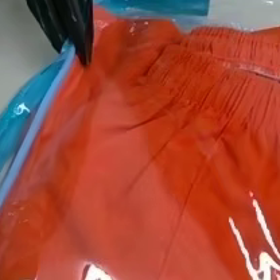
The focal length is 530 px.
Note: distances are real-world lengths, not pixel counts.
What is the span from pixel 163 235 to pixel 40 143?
69 mm

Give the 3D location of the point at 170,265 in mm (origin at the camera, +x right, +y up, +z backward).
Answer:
(12, -52, -218)

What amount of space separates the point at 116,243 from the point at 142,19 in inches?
5.78

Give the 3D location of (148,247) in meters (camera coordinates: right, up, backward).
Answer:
(0.003, -0.045, -0.221)

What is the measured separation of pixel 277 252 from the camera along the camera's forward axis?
0.23 meters

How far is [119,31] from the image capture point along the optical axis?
299 millimetres

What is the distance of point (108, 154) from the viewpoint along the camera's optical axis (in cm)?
24.4

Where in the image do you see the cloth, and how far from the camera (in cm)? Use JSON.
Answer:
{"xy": [195, 193], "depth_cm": 23.9}

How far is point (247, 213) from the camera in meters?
0.23

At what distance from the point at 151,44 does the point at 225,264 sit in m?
0.13

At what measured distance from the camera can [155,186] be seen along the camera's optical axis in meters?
0.24

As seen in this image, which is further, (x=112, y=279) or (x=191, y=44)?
(x=191, y=44)

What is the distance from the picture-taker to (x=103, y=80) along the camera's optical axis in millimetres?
276

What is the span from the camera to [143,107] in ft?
0.87

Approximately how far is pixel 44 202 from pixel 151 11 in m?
0.15

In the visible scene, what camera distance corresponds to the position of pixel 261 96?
272 mm
